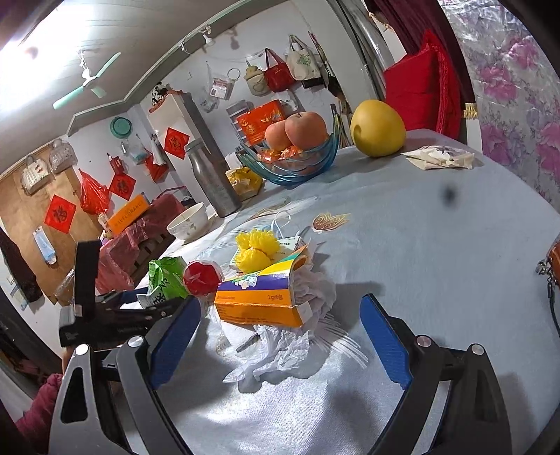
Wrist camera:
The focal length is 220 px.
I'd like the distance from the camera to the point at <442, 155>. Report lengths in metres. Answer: 0.256 m
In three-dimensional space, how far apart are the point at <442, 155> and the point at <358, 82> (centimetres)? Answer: 195.0 cm
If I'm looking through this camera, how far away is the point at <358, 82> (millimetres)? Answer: 1570 mm
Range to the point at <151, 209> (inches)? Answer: 61.5 in
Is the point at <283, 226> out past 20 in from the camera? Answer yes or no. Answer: No
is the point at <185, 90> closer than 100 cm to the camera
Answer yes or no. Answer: No
